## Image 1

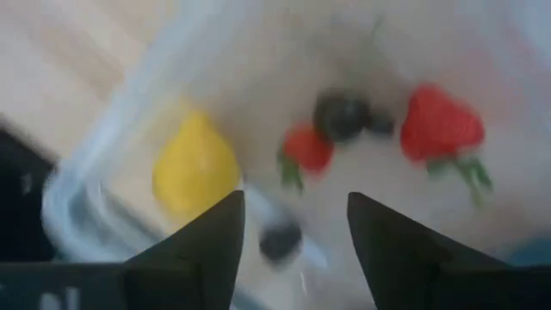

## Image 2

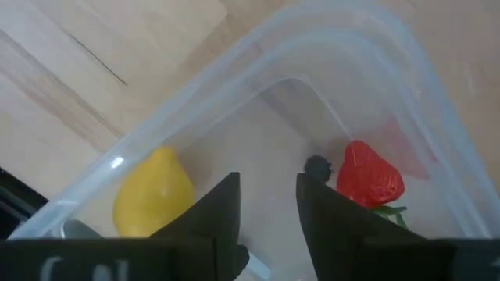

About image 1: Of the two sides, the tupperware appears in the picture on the left.
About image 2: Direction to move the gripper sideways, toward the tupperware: right.
